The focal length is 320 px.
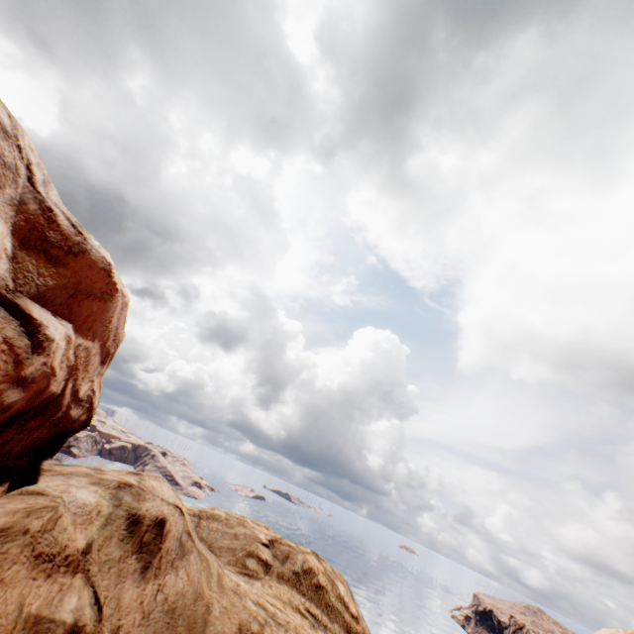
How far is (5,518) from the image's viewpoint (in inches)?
134

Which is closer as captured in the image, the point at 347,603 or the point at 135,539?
the point at 135,539

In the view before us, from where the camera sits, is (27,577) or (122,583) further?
(122,583)

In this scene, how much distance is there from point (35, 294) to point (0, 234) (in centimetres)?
79

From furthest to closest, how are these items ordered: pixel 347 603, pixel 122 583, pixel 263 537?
pixel 263 537, pixel 347 603, pixel 122 583

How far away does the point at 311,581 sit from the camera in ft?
24.7

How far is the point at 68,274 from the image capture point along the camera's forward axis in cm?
472

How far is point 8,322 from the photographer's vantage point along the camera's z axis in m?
3.30

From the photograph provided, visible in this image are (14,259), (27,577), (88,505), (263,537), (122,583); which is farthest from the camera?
(263,537)

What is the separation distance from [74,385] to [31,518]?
185 centimetres

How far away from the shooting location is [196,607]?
4648 millimetres

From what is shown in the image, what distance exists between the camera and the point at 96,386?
5.67 meters

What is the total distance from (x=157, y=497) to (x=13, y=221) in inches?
202

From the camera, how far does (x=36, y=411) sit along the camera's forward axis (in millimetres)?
4051

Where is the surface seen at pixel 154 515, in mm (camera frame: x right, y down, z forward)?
(-2745, 3346, 5340)

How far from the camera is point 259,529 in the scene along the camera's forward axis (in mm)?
8984

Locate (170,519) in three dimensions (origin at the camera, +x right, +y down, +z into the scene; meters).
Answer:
(-2.55, 3.54, 5.54)

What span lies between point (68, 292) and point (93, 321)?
688 millimetres

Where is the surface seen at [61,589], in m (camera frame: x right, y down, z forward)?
(-2.71, 2.90, 3.37)

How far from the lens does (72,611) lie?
129 inches

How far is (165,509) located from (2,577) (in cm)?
310

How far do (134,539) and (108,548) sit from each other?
1.42ft

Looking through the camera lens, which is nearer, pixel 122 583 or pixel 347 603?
pixel 122 583
